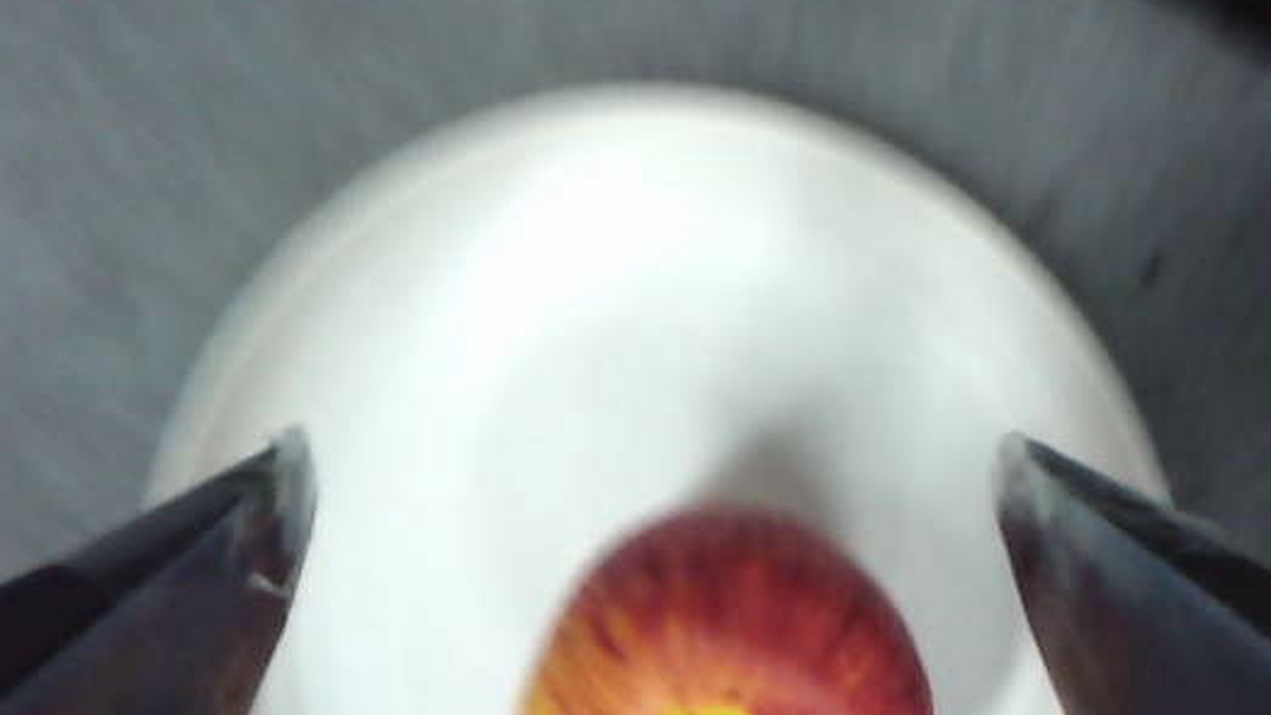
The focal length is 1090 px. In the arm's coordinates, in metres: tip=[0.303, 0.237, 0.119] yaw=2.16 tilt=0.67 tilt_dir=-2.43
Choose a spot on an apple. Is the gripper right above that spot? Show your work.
Apple: at (730, 648)
Going straight down, the gripper lands at: (685, 498)
Error right in the picture ≈ 0.007 m
Error up in the picture ≈ -0.023 m
Picture right, in the arm's axes = (cos(yaw), sin(yaw)) = (cos(2.16), sin(2.16)) = (-0.556, 0.831)
Picture up, in the arm's axes = (-sin(yaw), cos(yaw)) = (-0.831, -0.556)
Move = error right × picture right + error up × picture up = 0.007 × (-0.556, 0.831) + (-0.023) × (-0.831, -0.556) = (0.015, 0.019) m
New position = tip + move = (0.303, 0.237) + (0.015, 0.019) = (0.318, 0.256) m
Distance to move = √(0.015² + 0.019²) = 0.024 m
Lined up (within 0.02 m)? 0.024 ≥ 0.02, so no
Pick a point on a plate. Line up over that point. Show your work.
Plate: at (606, 307)
Going straight down, the gripper lands at: (685, 498)
Error right in the picture ≈ -0.020 m
Error up in the picture ≈ 0.045 m
Picture right, in the arm's axes = (cos(yaw), sin(yaw)) = (cos(2.16), sin(2.16)) = (-0.556, 0.831)
Picture up, in the arm's axes = (-sin(yaw), cos(yaw)) = (-0.831, -0.556)
Move = error right × picture right + error up × picture up = -0.020 × (-0.556, 0.831) + 0.045 × (-0.831, -0.556) = (-0.026, -0.042) m
New position = tip + move = (0.303, 0.237) + (-0.026, -0.042) = (0.277, 0.195) m
Distance to move = √((-0.026)² + (-0.042)²) = 0.049 m
Lined up before the move (within 0.02 m)? 0.049 ≥ 0.02, so no
